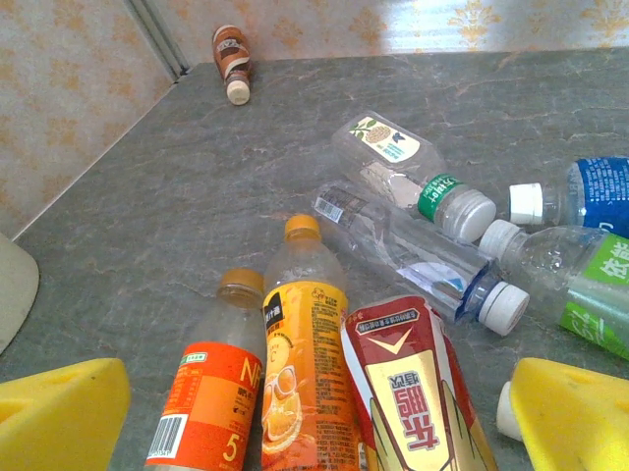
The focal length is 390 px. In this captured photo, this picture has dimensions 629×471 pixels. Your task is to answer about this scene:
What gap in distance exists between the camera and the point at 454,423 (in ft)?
0.611

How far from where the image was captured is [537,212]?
275 millimetres

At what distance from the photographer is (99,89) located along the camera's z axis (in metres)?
0.675

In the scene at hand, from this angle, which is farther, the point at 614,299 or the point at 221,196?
the point at 221,196

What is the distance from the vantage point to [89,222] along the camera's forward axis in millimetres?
503

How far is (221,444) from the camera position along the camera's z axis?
0.744 feet

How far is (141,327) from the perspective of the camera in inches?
14.41

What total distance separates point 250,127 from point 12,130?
37.5 cm

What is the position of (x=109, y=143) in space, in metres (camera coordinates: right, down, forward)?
(-0.388, -0.165, 0.709)

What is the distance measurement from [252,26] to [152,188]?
0.328 meters

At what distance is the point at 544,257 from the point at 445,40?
0.376 meters

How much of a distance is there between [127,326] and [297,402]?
0.234m

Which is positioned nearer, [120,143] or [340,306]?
[340,306]

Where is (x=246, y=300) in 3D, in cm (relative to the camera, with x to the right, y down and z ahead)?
(-5.7, 5.4, 30.4)

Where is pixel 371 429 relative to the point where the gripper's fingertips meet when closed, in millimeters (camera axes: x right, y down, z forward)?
(28, 68, 107)

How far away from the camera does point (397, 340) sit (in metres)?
0.218

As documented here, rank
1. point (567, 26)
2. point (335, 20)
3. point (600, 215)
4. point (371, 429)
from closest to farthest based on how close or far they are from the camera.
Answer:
point (371, 429), point (600, 215), point (567, 26), point (335, 20)

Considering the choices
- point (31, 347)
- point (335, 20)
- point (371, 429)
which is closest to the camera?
point (371, 429)

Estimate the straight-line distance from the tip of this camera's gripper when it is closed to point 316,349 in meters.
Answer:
0.150

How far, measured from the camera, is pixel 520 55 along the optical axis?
0.459m

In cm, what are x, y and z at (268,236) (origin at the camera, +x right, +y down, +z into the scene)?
(-5.0, 0.5, 39.1)

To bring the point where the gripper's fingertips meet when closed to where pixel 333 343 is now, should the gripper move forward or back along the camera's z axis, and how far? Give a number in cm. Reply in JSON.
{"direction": "forward", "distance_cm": 15.3}

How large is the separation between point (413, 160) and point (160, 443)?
0.882ft

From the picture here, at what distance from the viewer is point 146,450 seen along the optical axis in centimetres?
28.9

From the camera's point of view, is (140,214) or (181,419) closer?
(181,419)

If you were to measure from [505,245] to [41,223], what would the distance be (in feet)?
1.929

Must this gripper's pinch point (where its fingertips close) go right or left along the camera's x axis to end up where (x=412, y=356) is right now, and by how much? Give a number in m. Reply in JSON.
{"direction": "right", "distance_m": 0.051}
